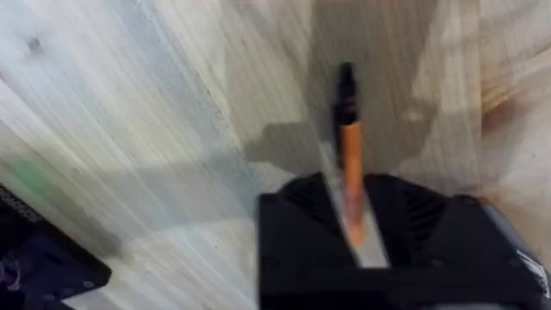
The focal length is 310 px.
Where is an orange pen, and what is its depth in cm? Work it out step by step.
Pixel: (347, 120)
Edge pixels: (338, 155), (361, 153)
Apparent size = √((361 − 338)² + (155 − 153)²) = 23 px
Real size ≈ 1.4 cm
Distance from the camera = focal length × real size ÷ apparent size = 310 × 1.4 ÷ 23 = 18.9 cm
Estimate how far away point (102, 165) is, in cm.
19.4
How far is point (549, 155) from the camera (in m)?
0.204
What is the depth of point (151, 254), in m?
0.248
